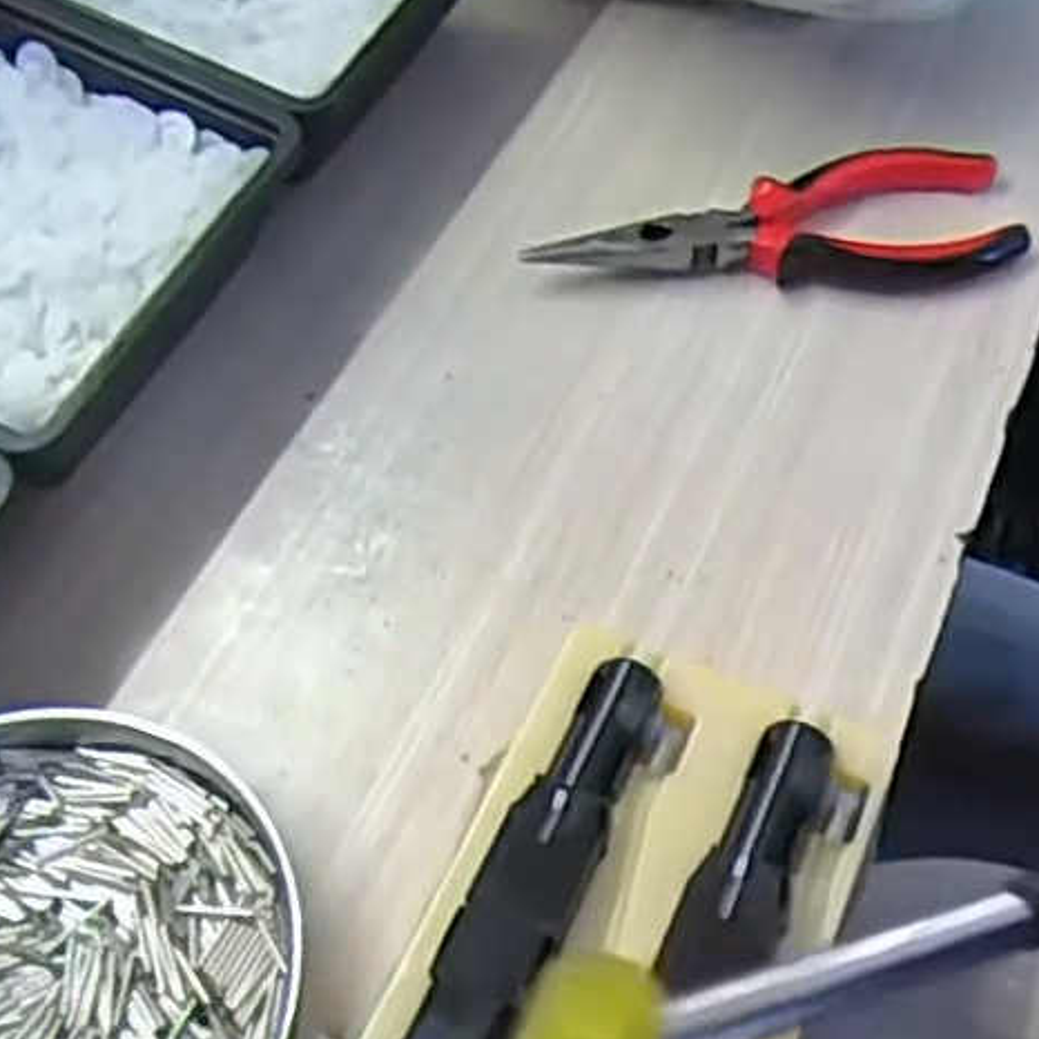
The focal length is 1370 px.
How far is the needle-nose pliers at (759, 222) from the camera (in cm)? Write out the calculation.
Edges: (521, 261), (997, 172)
True size across the view ≈ 16.0 cm
Apparent size = sqrt((997 - 521)^2 + (261 - 172)^2) = 484 px
Depth = focal length * true size / apparent size = 1370 * 16.0 / 484 = 45.3 cm
